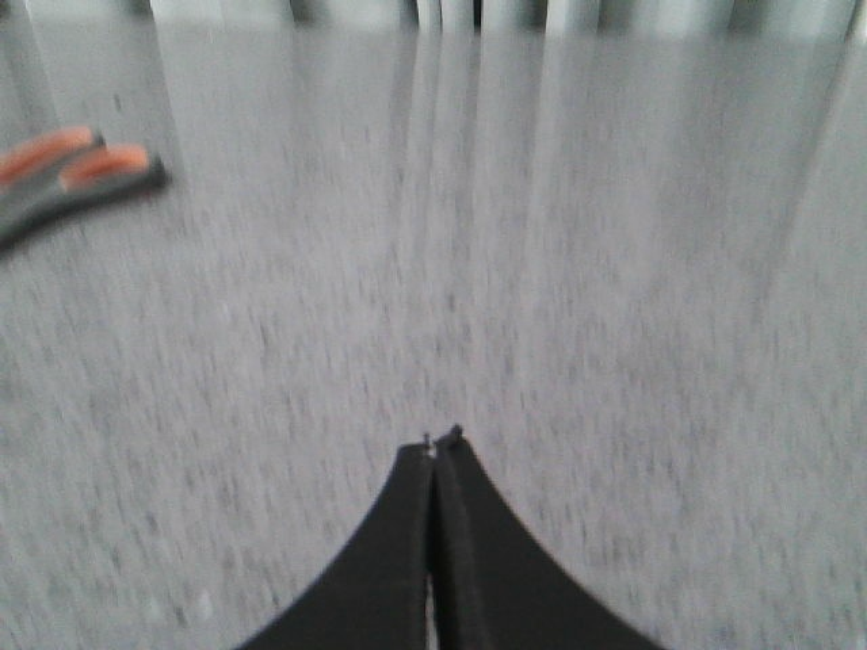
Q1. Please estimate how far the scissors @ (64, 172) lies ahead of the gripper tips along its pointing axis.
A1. About 231 millimeters, forward only.

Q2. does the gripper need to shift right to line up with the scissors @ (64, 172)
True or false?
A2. False.

